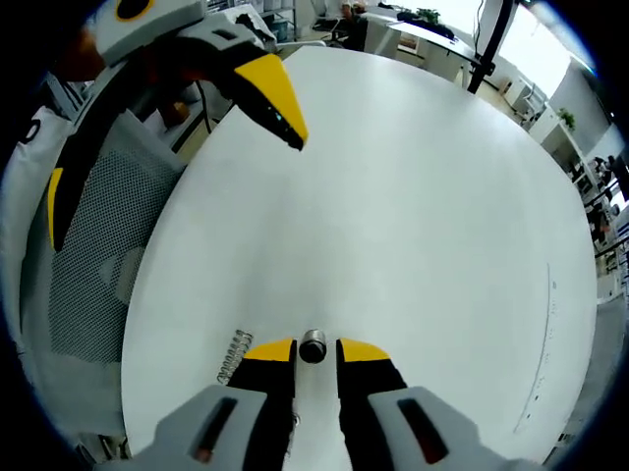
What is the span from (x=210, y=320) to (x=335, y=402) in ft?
0.43

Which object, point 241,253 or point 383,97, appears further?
point 383,97

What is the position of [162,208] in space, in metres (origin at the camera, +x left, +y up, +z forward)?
(0.199, 0.045, 0.209)

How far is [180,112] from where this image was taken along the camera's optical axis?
1.02 meters

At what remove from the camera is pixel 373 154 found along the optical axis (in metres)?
0.22

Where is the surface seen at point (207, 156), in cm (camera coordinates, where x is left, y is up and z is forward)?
(13.8, 11.0, 21.8)

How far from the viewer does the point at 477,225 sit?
0.19m

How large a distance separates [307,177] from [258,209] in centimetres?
6.0

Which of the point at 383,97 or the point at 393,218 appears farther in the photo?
the point at 383,97

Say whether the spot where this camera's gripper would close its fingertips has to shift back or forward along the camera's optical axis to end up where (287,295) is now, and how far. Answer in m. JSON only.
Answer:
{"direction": "forward", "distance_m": 0.043}

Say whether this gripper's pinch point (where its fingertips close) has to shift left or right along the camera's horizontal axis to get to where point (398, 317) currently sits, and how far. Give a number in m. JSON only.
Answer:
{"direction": "right", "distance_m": 0.066}

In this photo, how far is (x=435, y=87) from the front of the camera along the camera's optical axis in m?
0.30

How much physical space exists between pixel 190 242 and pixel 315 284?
13.3cm

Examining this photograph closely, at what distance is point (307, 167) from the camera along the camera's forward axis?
8.30 inches

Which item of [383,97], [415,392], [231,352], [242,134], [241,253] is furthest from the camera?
[383,97]

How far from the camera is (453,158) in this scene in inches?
8.89

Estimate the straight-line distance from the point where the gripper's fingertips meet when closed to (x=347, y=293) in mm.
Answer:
52

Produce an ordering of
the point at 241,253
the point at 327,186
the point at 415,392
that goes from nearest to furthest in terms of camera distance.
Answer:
the point at 415,392 → the point at 241,253 → the point at 327,186

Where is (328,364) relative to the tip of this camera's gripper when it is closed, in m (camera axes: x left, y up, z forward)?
(-0.005, -0.038, 0.024)

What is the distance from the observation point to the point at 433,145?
0.759ft

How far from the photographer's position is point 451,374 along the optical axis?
0.14 meters

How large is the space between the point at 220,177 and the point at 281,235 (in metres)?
0.10

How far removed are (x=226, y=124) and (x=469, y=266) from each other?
355mm

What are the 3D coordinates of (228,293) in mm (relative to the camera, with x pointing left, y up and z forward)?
(79, -44, 167)

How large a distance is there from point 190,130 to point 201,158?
4.889ft

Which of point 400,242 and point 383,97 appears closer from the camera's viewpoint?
point 400,242

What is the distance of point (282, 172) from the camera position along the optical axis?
20.8 cm
